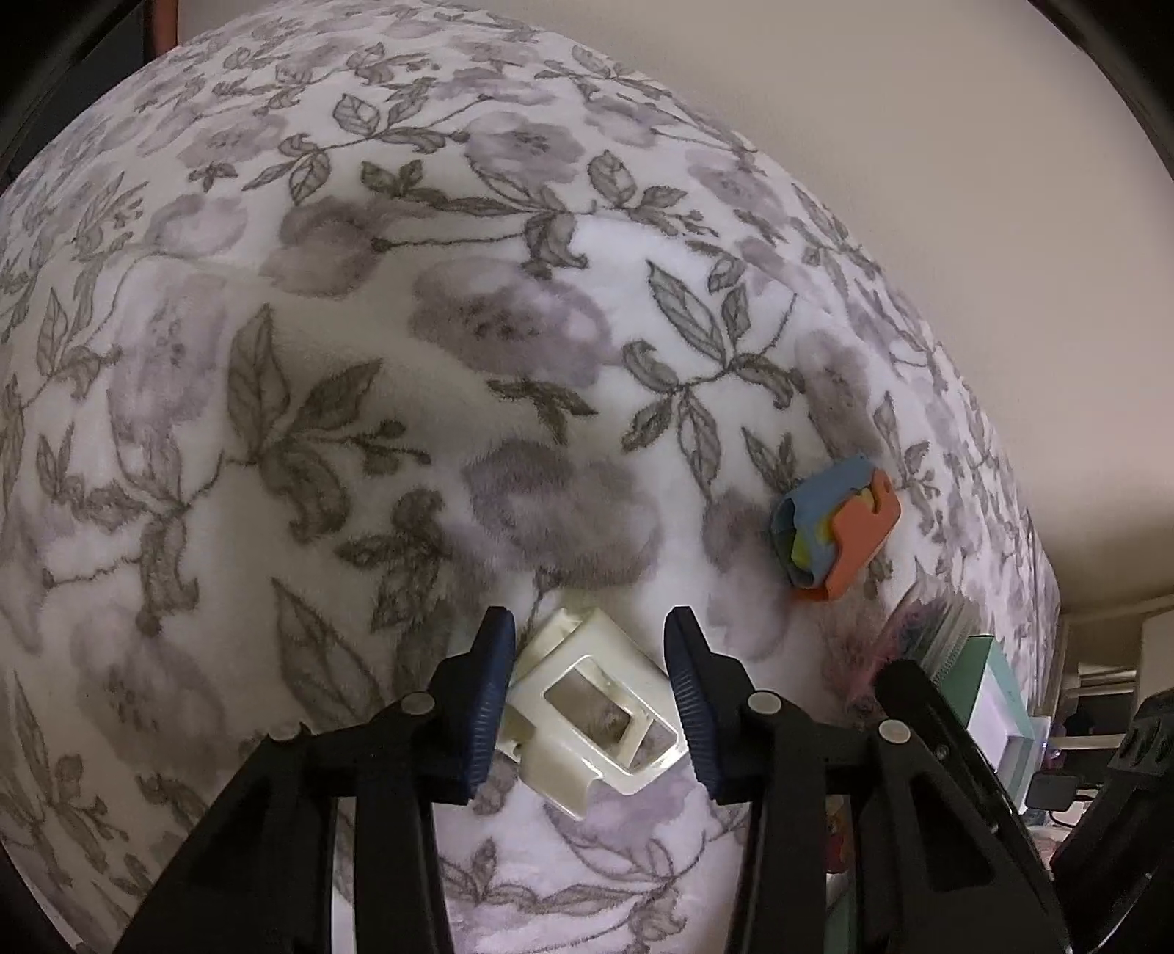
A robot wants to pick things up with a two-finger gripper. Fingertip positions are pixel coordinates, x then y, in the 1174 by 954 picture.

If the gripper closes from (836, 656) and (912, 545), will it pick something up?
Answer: No

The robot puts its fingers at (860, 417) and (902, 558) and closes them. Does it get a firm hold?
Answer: No

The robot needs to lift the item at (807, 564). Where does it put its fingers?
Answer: [[800, 451], [860, 583]]

